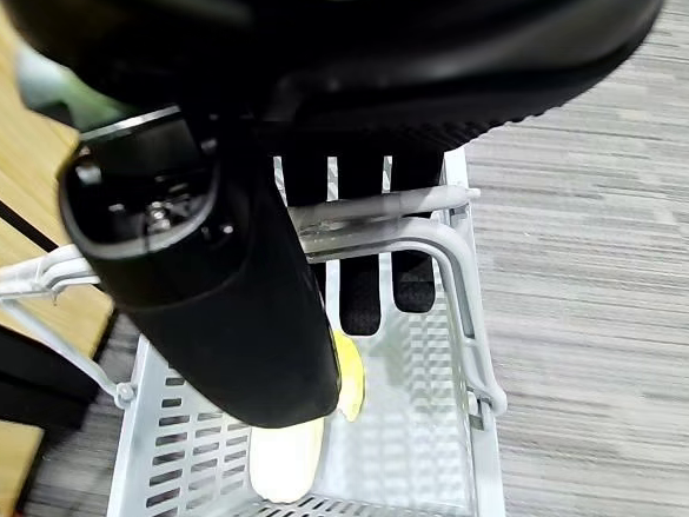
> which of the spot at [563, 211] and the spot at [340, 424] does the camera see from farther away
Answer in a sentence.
Of the pair the spot at [563, 211] and the spot at [340, 424], the one farther out is the spot at [563, 211].
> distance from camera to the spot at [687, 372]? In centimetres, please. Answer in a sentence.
Looking through the camera, the spot at [687, 372] is about 60.5 cm away.
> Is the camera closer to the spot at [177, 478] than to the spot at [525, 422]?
yes
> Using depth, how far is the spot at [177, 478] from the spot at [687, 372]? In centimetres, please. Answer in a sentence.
The real-world distance between the spot at [177, 478] and the spot at [687, 372] is approximately 78.0 cm.
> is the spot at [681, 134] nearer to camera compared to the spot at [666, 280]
no
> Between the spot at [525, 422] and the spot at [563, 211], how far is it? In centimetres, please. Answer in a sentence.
Going straight from the spot at [563, 211] to the spot at [525, 422] covers 46.2 cm.
